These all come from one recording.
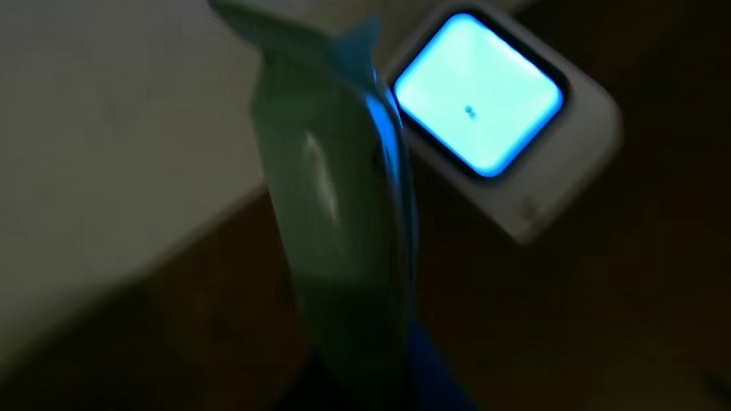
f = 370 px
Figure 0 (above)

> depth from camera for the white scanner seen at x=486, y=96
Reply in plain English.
21.1 centimeters or so.
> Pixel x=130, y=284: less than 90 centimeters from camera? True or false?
True.
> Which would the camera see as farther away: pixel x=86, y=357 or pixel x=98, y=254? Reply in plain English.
Probably pixel x=86, y=357.
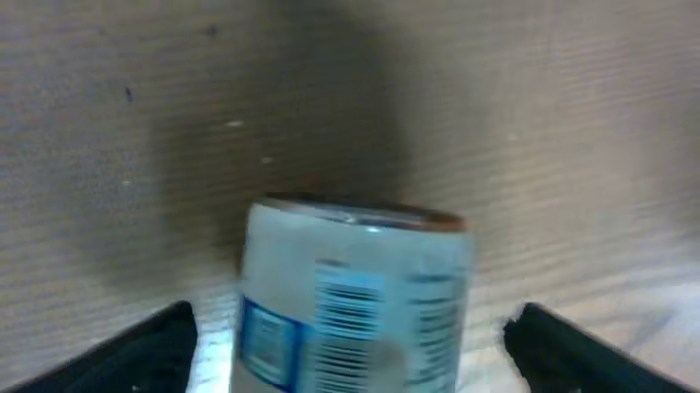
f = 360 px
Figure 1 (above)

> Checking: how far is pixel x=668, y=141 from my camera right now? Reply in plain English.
Roughly 17.3 centimeters from the viewpoint.
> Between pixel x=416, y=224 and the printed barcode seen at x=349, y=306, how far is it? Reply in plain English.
Approximately 2.3 centimeters.
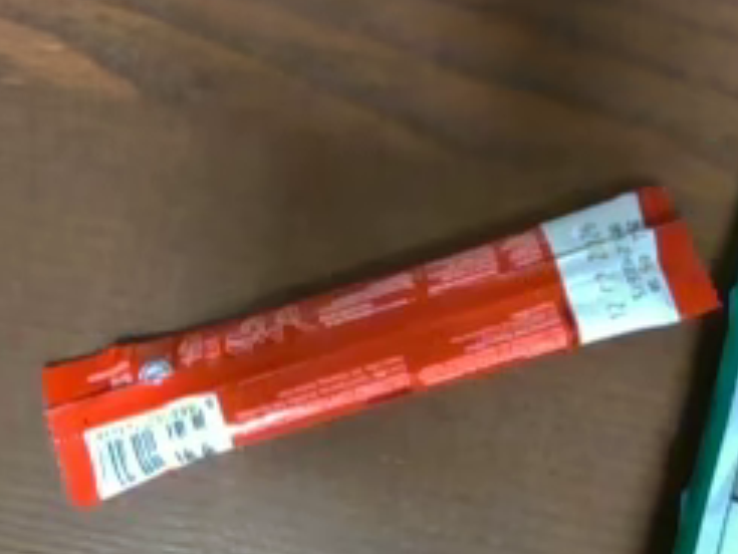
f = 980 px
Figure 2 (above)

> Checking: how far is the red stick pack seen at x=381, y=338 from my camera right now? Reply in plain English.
22.8 centimeters from the camera.
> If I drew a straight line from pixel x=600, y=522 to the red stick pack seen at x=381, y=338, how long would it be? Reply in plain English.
6.9 centimeters
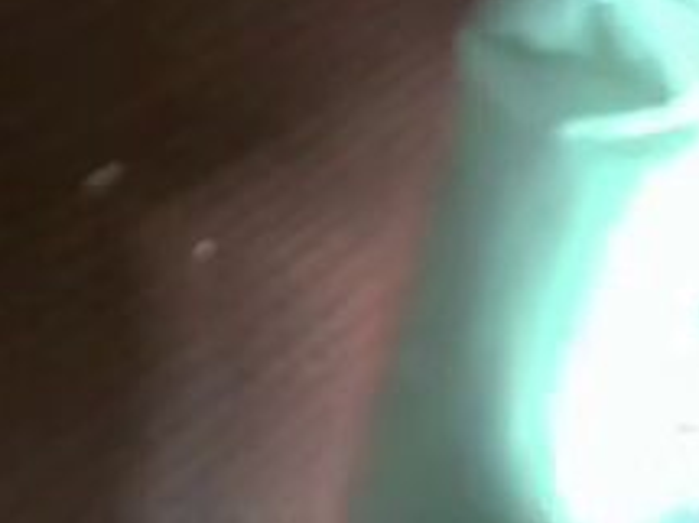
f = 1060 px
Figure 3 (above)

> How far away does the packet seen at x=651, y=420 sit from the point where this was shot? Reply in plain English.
Roughly 7.6 centimeters.
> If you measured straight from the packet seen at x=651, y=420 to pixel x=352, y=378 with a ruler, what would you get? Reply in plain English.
Roughly 10.5 centimeters in a straight line.
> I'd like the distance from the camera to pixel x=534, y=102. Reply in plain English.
It's 7.6 centimeters away.
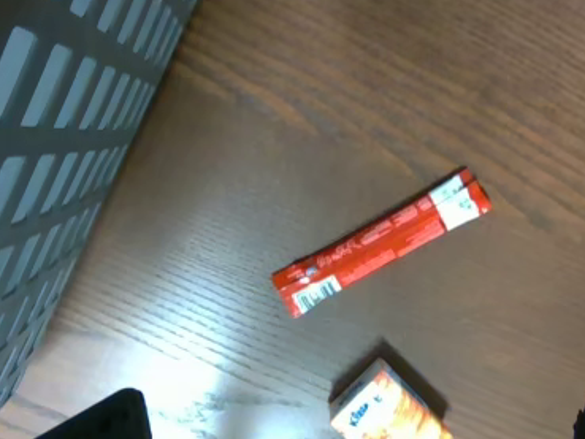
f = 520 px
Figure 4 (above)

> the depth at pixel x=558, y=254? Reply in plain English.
Maybe 35.6 centimeters.
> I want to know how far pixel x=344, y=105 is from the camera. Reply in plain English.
About 34.9 centimeters from the camera.
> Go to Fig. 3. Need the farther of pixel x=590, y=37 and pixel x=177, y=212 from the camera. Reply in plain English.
pixel x=177, y=212
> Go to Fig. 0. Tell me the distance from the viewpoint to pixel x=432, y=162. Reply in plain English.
Roughly 21.6 centimeters.
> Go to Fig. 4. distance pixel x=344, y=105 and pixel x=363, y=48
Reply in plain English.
They're about 4.0 centimeters apart.
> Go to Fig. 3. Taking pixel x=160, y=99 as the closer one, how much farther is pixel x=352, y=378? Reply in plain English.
My estimate is 3.0 centimeters.
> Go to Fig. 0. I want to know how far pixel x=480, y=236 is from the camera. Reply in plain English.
It's about 26.5 centimeters away.
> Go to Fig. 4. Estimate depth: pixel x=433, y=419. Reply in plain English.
The camera is 34.9 centimeters from pixel x=433, y=419.
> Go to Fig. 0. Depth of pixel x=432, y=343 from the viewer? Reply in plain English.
It's 26.5 centimeters away.
